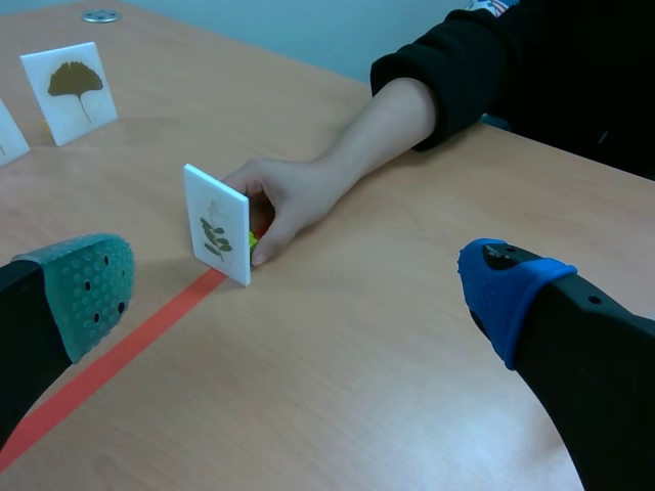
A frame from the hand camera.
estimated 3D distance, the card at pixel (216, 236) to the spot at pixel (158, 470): 0.17 metres
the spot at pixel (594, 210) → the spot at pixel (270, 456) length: 0.44 metres
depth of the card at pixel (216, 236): 0.33 metres
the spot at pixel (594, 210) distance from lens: 0.47 metres
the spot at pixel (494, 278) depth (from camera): 0.10 metres
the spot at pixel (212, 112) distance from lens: 0.57 metres
